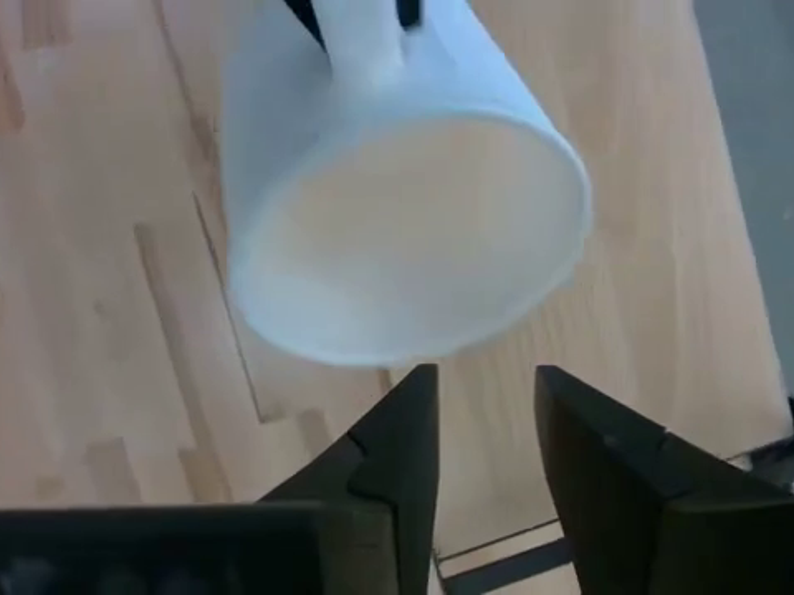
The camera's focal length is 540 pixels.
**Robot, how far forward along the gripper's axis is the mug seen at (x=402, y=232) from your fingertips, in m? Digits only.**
0.051

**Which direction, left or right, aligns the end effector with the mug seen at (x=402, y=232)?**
left

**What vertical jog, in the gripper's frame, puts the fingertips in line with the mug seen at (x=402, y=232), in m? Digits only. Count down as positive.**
-0.021

